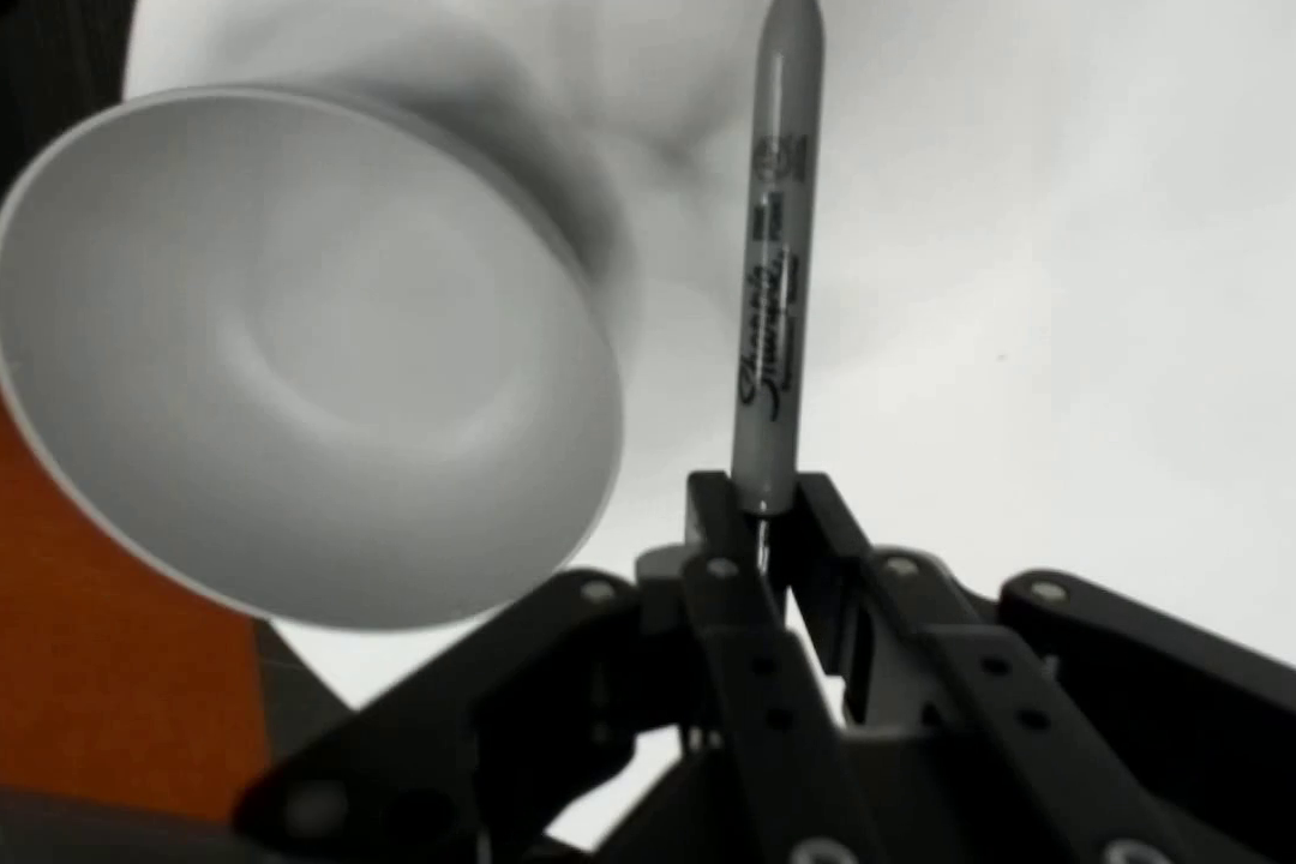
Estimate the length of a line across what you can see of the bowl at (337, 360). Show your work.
True size ≈ 15.7 cm
Edge pixels: (250, 613), (352, 107)
Apparent size = sqrt((352 - 250)^2 + (613 - 107)^2) = 516 px
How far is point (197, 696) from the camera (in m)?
1.587
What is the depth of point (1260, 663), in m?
0.105
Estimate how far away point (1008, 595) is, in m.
0.120
